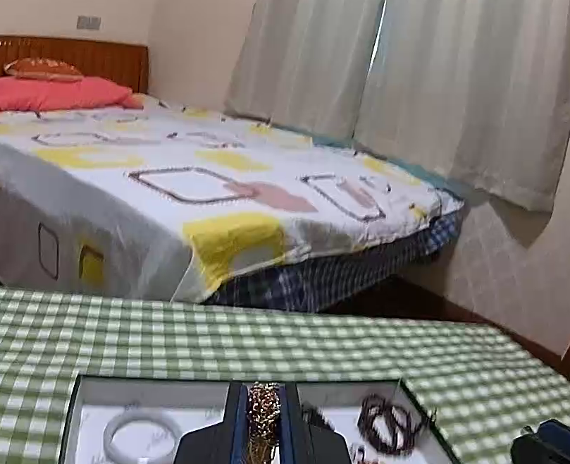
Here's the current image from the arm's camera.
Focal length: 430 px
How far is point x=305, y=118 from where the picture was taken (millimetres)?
Approx. 2072 millimetres
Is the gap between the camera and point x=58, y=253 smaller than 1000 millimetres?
Yes
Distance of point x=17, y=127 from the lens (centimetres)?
Approx. 126.7 centimetres
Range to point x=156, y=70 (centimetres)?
Approx. 277.8 centimetres
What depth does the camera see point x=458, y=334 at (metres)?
Approx. 0.686 metres
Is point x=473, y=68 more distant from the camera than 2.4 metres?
No
